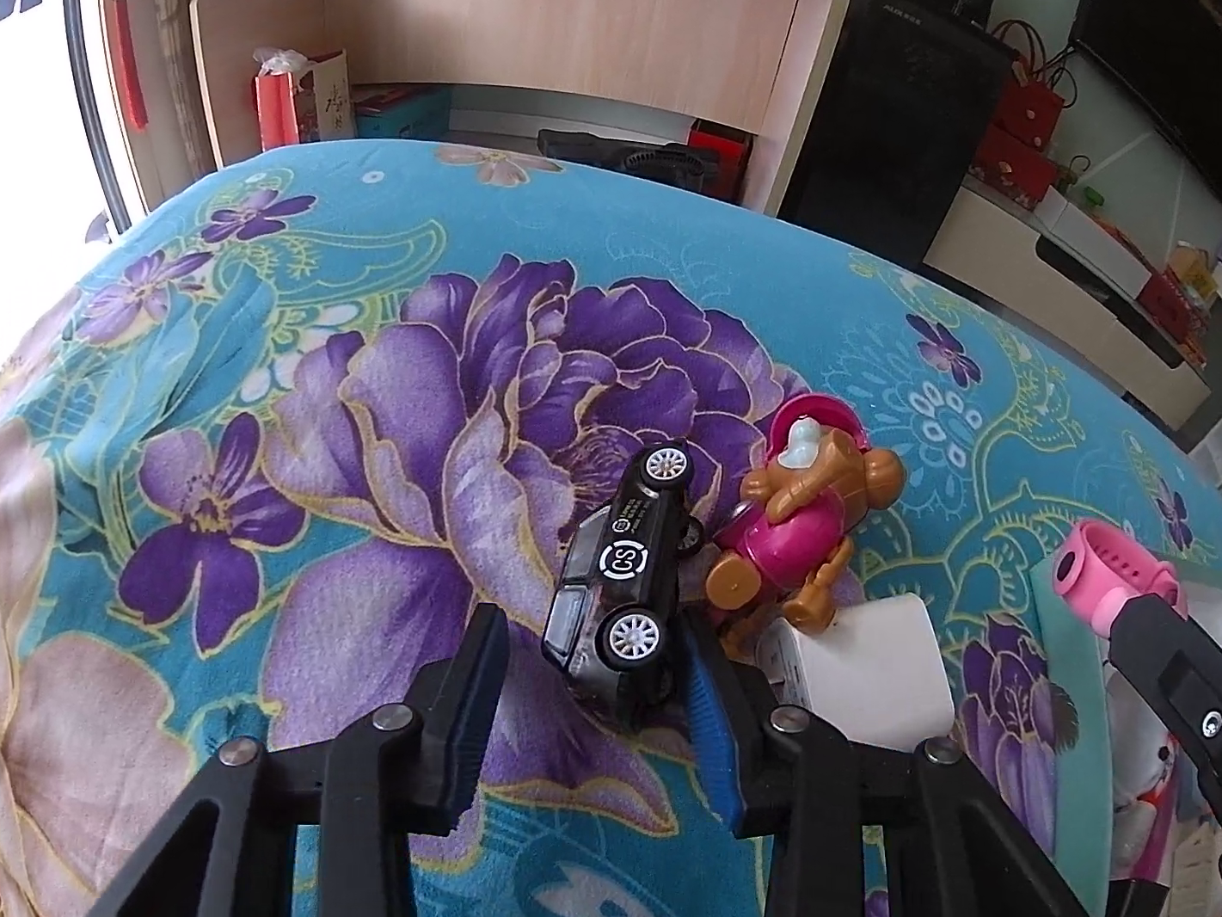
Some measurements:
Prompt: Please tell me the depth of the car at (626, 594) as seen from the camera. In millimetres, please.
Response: About 108 millimetres.

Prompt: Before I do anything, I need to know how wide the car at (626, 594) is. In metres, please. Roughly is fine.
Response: The car at (626, 594): about 0.03 metres.

